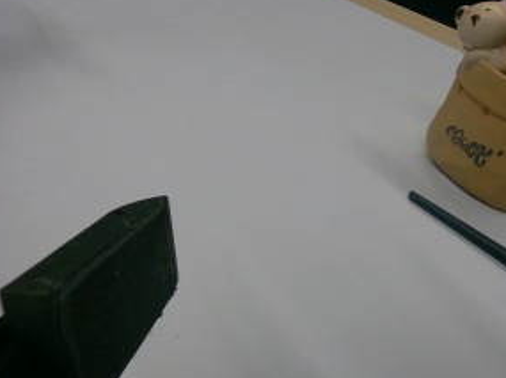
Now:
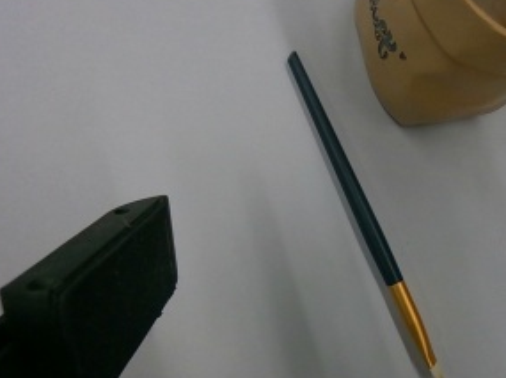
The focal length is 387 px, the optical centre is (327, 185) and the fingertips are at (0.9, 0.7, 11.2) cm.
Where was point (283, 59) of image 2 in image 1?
[404, 197]
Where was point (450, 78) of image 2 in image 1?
out of view
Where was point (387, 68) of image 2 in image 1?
[487, 170]
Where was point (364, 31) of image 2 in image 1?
[454, 160]
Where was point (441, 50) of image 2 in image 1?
out of view
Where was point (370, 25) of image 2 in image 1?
[459, 153]
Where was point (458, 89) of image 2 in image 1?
out of view
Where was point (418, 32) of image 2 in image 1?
out of view
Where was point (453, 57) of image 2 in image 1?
out of view
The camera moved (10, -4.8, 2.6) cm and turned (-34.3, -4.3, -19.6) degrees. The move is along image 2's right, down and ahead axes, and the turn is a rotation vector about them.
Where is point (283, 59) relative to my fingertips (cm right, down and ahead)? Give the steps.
In image 1: (404, 197)
Lens distortion: small
Without the rotation = (404, 197) rotated by (34.3, 4.3, 19.6) degrees = (485, -20)
Parallax in x = 485 - 283 = 202 px
Pixels from centre = 485 - 327 = 158 px
Depth = (focal length * move right - pixels from centre * move ahead) / parallax = (387 * 10 - 158 * 2.6) / 202 = (3870 - 410.8) / 202 = 3459.2 / 202 = 17.1 cm
Right of the camera = (x - centre x) * depth / focal length = (283 - 327) * 17.1 / 387 = -1.9 cm
Down from the camera = (y - centre y) * depth / focal length = (59 - 185) * 17.1 / 387 = -5.6 cm
From the fingertips = (right, down, depth) - fingertips = (-1.9, -5.6, 17.1) - (0.9, 0.7, 11.2) = (-2.8, -6.3, 5.9) cm
Would the fingertips close on that exact spot? no
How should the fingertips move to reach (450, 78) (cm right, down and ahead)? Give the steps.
In image 1: out of view, so can't triangulate
Estimated depth ≈ 12.8 cm
Right of the camera = (x - centre x) * depth / focal length = (450 - 327) * 12.8 / 387 = 4.1 cm
Down from the camera = (y - centre y) * depth / focal length = (78 - 185) * 12.8 / 387 = -3.5 cm
From the fingertips = (right, down, depth) - fingertips = (4.1, -3.5, 12.8) - (0.9, 0.7, 11.2) = (3.2, -4.2, 1.6) cm
Would the fingertips close on that exact spot? no
